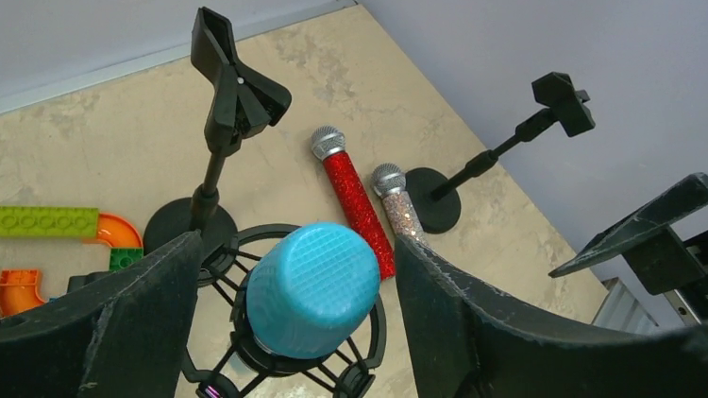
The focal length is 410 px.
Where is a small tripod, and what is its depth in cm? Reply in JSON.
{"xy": [250, 99], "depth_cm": 23.0}
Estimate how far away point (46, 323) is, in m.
0.07
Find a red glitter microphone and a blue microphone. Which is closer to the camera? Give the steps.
Red glitter microphone: pixel (328, 142), depth ≈ 57.4 cm
Blue microphone: pixel (314, 280), depth ≈ 12.1 cm
Comparison: 12.1 < 57.4
Closer to the camera: blue microphone
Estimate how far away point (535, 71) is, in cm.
66.0
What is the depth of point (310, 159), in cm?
60.3
